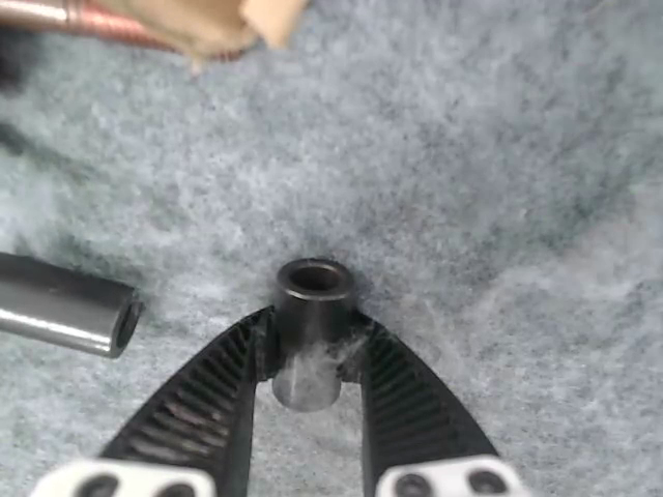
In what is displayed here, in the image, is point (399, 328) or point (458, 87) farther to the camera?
point (399, 328)

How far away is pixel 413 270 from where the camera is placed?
0.113m

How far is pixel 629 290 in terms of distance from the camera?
113 mm

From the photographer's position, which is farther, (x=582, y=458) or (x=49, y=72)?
(x=582, y=458)

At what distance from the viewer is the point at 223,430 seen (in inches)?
3.26

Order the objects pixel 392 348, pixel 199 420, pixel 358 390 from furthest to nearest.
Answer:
pixel 358 390
pixel 392 348
pixel 199 420

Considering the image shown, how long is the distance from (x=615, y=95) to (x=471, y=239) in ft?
0.133

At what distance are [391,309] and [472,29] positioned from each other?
65mm

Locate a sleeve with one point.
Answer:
(312,291)

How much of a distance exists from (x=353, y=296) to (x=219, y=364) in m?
0.033

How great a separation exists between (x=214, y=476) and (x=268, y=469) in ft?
0.266

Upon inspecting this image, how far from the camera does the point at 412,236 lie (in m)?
0.109

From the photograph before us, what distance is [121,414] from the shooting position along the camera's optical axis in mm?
140

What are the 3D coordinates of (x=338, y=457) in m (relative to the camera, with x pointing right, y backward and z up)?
(-0.001, -0.143, -0.064)

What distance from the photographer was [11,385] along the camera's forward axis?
136mm

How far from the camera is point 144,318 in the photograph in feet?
0.404

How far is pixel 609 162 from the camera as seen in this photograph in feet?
0.326

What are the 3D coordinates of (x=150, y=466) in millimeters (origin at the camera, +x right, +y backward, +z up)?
(-30, -74, -34)
